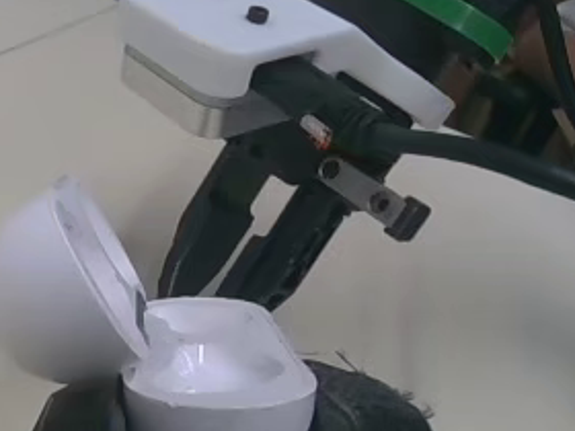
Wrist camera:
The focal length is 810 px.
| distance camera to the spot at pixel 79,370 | 0.084 m |
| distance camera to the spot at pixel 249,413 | 0.077 m |
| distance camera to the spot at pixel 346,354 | 0.331 m |
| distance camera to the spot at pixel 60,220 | 0.086 m |
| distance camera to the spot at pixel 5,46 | 0.507 m |
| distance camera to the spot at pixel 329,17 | 0.225 m |
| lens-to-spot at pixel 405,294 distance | 0.398 m |
